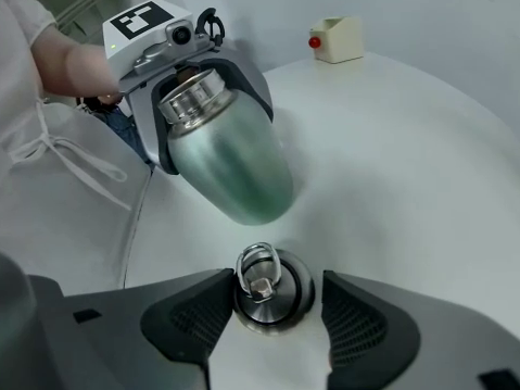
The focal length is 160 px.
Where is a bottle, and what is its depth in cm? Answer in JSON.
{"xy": [224, 147], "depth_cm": 8.8}
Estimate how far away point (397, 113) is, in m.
0.182
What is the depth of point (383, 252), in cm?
10.5
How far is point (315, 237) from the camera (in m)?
0.128
